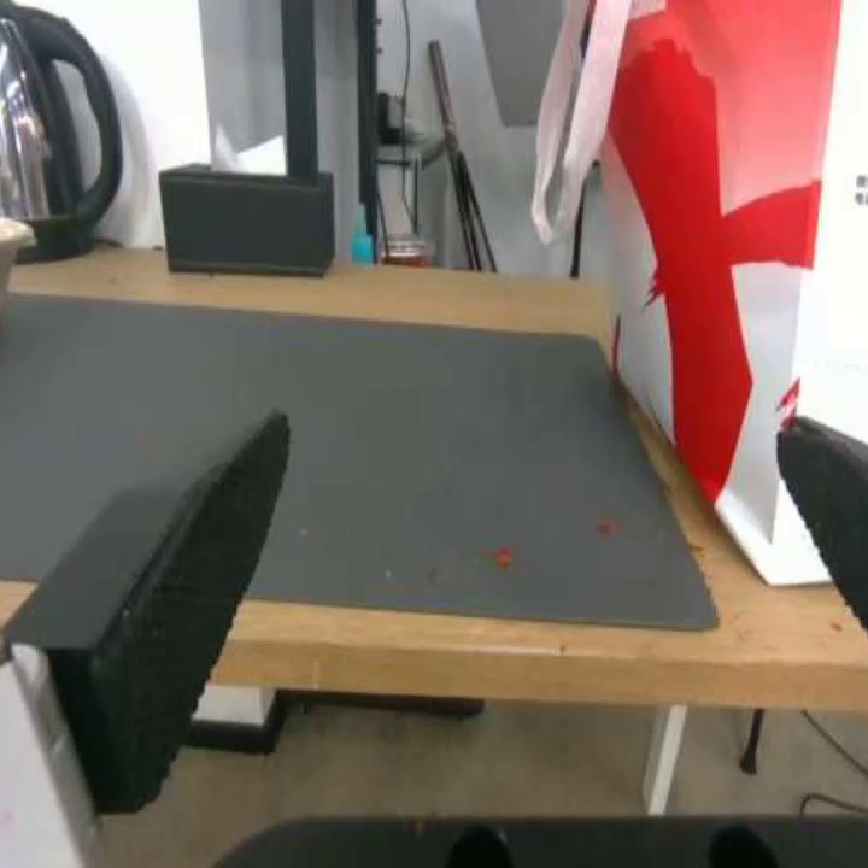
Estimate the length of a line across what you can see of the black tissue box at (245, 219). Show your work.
Actual size ≈ 21.1 cm
Endpoints: (162, 216), (332, 223)
Size in pixels = sqrt((332 - 162)^2 + (223 - 216)^2) = 170 px
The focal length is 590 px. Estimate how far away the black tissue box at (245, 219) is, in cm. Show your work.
Depth = focal length * actual size / size in pixels = 590 * 21.1 / 170 = 73.2 cm
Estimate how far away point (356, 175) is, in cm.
144.8
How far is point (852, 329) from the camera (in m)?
0.289
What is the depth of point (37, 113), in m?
0.735
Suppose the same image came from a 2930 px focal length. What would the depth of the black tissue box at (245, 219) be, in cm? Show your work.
Depth = focal length * actual size / size in pixels = 2930 * 21.1 / 170 = 363.7 cm
